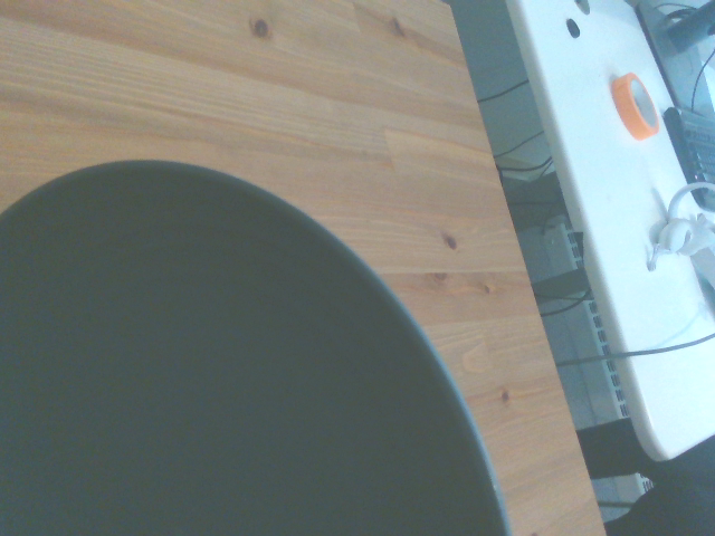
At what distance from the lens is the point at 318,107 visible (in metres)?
0.529

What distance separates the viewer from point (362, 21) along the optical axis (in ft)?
1.988

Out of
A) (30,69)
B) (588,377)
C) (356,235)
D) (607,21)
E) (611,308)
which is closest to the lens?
(30,69)

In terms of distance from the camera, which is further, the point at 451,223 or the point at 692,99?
the point at 692,99

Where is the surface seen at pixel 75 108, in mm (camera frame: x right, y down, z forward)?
(-155, -93, 378)

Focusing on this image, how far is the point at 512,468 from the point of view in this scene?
55.9cm

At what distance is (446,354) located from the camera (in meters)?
0.547

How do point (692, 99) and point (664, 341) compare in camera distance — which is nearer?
point (664, 341)

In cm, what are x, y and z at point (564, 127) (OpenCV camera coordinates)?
(25.7, -18.1, 83.1)

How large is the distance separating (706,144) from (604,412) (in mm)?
1132

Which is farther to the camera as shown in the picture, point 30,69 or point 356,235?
point 356,235

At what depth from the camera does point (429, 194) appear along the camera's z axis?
601mm

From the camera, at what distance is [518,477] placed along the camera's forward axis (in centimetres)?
56.1

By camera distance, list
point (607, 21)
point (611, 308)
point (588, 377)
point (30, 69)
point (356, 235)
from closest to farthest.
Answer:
point (30, 69) < point (356, 235) < point (611, 308) < point (607, 21) < point (588, 377)

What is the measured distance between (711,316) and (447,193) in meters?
0.578

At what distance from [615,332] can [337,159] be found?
416 mm

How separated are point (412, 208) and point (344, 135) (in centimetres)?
8.7

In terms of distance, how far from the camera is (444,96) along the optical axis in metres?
0.671

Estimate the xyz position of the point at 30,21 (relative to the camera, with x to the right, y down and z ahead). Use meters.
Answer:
(-0.178, -0.140, 0.375)

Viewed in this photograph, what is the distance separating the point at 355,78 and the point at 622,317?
1.386 ft

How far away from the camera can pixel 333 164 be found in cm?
52.1

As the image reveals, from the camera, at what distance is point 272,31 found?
0.515m

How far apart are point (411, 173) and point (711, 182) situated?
74.0 cm
